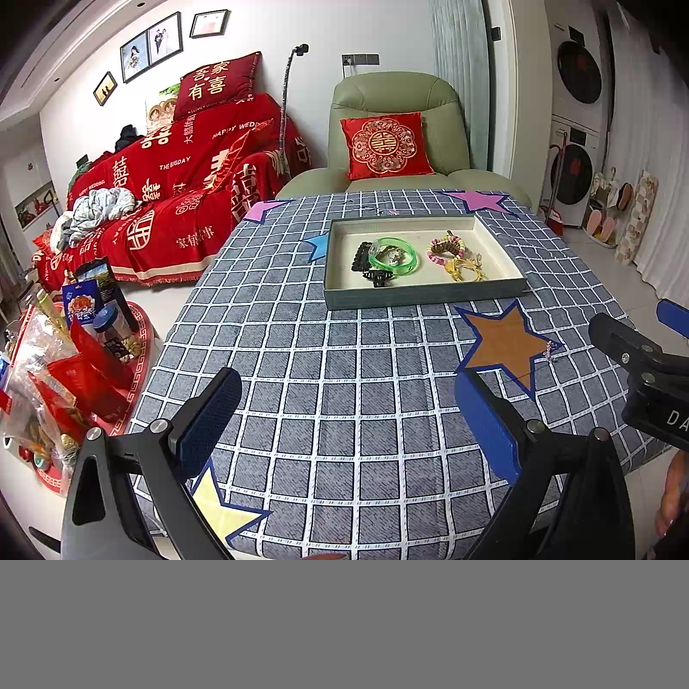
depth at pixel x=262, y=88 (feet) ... 4.5
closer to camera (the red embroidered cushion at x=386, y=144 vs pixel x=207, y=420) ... pixel x=207, y=420
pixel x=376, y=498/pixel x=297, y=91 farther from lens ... pixel x=297, y=91
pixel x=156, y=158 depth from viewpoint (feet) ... 4.6
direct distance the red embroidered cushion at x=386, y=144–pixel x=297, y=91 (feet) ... 3.1
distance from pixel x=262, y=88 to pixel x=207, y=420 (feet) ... 6.6
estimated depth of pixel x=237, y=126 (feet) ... 4.4
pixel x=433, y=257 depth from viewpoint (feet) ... 1.3
